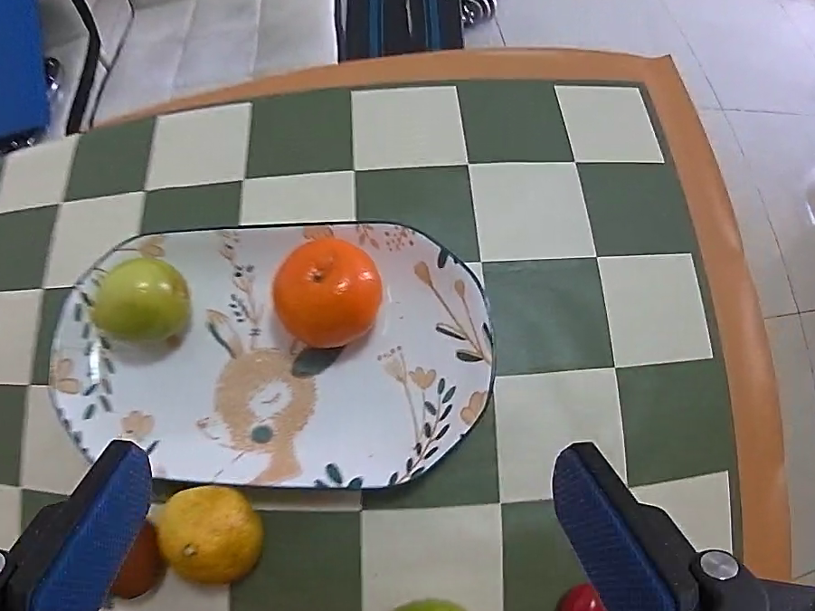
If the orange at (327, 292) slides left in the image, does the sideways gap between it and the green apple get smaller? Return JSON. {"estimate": "yes"}
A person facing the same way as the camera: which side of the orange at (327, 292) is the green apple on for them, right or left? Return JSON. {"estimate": "left"}
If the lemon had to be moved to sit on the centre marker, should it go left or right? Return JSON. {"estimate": "right"}
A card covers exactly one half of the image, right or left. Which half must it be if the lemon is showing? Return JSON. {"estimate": "right"}
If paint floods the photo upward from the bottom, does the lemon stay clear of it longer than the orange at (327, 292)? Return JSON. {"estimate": "no"}
